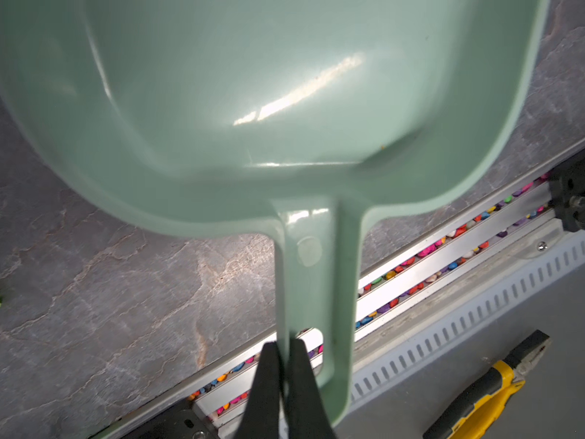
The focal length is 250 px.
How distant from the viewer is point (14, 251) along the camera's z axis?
17.7 cm

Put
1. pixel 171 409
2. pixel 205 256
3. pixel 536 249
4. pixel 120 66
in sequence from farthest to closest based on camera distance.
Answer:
pixel 536 249, pixel 171 409, pixel 205 256, pixel 120 66

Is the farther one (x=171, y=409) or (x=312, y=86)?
(x=171, y=409)

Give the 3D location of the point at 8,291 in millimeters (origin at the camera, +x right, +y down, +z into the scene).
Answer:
(-225, 53, 182)

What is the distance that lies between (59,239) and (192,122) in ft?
0.627

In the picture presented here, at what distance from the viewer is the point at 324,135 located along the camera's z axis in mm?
86

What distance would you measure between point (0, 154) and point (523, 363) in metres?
0.517

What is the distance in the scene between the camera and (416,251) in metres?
0.253

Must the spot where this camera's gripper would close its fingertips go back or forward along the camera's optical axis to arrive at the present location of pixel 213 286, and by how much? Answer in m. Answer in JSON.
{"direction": "forward", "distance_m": 0.121}

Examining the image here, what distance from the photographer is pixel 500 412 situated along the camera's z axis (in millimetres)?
301

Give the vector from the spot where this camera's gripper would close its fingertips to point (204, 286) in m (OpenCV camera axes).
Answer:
(-0.071, 0.005, 0.119)

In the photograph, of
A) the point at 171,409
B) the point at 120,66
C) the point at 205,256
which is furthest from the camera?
the point at 171,409

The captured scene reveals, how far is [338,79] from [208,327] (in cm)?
21.8

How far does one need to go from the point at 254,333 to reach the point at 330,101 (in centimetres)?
21.1

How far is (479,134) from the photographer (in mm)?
86

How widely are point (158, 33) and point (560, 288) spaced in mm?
429

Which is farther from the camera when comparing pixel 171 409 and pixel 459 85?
pixel 171 409

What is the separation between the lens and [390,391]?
28.5cm

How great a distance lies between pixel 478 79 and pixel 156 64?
10.2cm

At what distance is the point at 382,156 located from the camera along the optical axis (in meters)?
0.095

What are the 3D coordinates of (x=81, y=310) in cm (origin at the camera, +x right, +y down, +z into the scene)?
(-17.7, 7.2, 19.7)

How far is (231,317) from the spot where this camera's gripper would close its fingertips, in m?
0.145

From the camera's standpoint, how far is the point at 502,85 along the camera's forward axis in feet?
0.272

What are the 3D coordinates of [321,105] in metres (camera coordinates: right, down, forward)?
(0.009, -0.035, 0.082)

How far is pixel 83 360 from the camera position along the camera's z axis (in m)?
0.207

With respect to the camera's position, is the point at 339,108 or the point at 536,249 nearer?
the point at 339,108

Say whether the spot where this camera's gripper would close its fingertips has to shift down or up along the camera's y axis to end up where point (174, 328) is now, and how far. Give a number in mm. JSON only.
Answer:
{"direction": "down", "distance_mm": 42}
